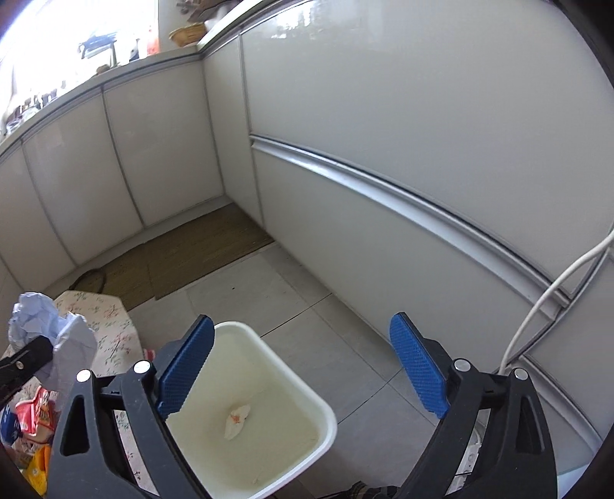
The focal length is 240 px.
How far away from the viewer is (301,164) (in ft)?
1.429

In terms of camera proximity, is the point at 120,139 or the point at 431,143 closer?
the point at 431,143

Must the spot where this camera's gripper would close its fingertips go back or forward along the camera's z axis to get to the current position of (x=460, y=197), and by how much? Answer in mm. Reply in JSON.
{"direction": "forward", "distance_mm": 85}

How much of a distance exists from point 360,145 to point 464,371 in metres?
0.313

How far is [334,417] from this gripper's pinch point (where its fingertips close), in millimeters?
167

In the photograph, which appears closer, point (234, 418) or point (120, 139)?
point (234, 418)

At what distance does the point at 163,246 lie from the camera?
88.0 centimetres

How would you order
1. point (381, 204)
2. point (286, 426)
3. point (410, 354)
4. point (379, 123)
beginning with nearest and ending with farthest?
1. point (410, 354)
2. point (379, 123)
3. point (381, 204)
4. point (286, 426)

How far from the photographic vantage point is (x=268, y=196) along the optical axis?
63.3 cm

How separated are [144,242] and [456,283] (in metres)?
1.108

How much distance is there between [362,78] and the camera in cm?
23.9

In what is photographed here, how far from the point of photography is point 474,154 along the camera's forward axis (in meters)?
0.177

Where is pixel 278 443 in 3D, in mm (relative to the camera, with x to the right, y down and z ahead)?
(-45, 365, 348)

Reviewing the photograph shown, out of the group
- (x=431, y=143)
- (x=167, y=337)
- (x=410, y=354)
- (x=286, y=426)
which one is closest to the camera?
(x=410, y=354)

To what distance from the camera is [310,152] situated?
40.4cm

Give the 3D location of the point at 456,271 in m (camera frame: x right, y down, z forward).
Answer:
(0.197, 0.022, 0.254)

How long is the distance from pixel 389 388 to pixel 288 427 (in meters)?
0.240

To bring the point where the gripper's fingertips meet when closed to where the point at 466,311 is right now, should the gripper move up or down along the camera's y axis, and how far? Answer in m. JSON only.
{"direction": "down", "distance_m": 0.041}

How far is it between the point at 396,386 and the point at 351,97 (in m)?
0.569

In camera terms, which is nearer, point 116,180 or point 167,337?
point 167,337

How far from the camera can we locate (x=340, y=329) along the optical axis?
1.912ft

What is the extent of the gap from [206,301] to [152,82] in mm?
807

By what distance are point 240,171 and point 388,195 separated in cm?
56.1

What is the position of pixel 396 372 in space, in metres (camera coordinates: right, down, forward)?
(0.226, 0.279, 0.476)

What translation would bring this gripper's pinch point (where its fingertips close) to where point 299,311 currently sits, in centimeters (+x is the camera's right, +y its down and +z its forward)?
(-0.5, 11.8, 50.3)

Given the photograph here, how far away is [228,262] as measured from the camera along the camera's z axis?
79.0 cm

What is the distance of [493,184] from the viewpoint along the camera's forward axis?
0.566 ft
